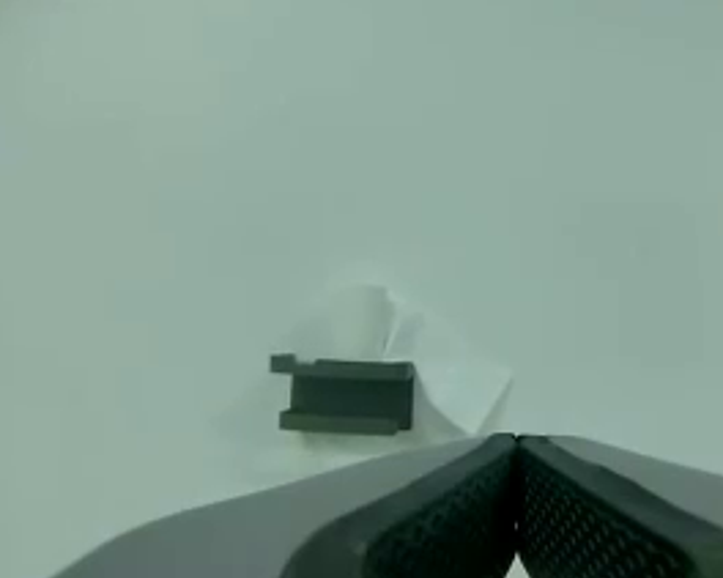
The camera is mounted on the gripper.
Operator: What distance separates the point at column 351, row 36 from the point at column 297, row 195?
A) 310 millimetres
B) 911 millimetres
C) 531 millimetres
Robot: A
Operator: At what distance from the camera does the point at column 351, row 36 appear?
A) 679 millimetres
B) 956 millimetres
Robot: A
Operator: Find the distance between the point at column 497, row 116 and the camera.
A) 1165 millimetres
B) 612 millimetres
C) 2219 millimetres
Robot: B
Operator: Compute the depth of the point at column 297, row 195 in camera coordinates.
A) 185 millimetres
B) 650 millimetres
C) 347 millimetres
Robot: B
